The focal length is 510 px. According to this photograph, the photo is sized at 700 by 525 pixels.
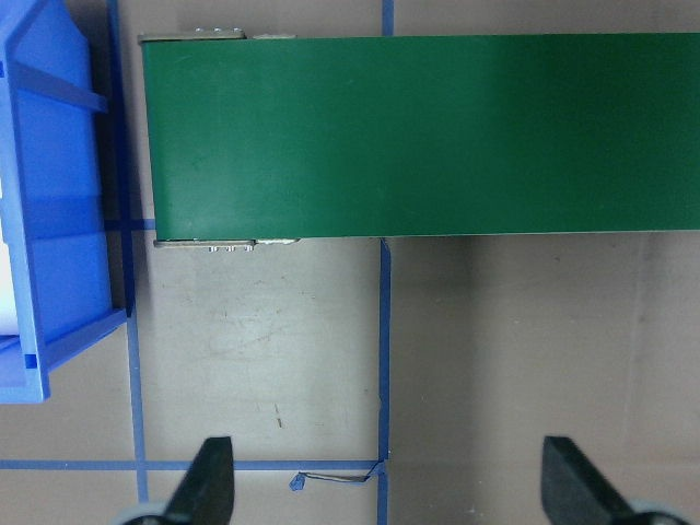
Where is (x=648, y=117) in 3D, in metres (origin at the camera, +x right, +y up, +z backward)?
(0.228, 0.114, -0.391)

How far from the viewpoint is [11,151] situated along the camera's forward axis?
1.057 ft

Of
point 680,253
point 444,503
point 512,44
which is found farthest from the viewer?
point 444,503

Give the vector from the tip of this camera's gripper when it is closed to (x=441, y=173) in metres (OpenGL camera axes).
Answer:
(0.056, 0.128, -0.234)

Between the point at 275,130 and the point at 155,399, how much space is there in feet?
0.944

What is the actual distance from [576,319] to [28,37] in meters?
0.500

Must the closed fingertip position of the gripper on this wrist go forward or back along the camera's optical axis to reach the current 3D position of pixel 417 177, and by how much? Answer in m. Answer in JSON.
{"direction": "forward", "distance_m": 0.235}

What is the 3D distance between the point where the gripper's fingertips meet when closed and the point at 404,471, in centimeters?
37.7

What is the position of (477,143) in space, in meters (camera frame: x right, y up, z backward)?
(0.096, 0.093, -0.392)

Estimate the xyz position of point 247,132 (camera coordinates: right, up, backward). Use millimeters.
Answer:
(-81, 101, -389)

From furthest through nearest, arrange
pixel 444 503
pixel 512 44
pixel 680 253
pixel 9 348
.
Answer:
pixel 444 503, pixel 680 253, pixel 9 348, pixel 512 44

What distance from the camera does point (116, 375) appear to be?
48.8 cm

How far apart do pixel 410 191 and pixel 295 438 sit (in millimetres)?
269

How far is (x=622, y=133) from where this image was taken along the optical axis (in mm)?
392

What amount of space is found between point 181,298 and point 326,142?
0.683 feet

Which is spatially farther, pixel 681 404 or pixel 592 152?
pixel 681 404

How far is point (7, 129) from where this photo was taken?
320 millimetres

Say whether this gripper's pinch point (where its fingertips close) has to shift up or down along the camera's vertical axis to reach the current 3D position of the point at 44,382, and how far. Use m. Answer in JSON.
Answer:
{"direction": "down", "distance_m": 0.022}

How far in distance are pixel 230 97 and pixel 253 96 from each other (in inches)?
0.68

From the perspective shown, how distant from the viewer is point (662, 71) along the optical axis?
38.6 cm

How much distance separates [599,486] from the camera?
116mm

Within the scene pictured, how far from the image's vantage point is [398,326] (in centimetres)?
48.3

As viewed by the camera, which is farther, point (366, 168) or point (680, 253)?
point (680, 253)

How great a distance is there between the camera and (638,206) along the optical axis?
39.9 cm

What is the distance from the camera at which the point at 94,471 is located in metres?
0.503

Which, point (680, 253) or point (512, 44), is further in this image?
point (680, 253)

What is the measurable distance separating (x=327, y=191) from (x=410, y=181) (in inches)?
2.57
